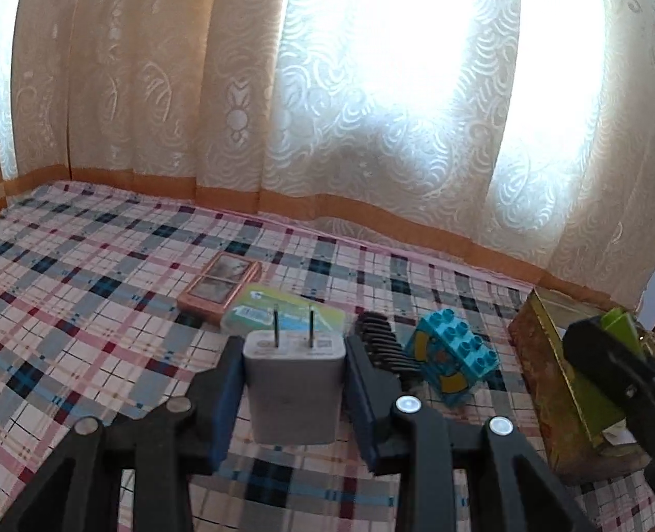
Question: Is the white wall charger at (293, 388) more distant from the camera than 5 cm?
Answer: yes

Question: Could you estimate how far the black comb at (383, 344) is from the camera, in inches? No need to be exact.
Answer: Looks like 7 in.

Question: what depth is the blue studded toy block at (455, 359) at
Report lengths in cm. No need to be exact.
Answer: It's about 20 cm away.

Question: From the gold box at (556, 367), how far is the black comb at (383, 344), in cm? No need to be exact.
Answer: Estimated: 16 cm.

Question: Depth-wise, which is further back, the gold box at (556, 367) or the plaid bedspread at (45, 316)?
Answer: The gold box is the farther one.

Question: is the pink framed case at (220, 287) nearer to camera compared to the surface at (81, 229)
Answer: yes

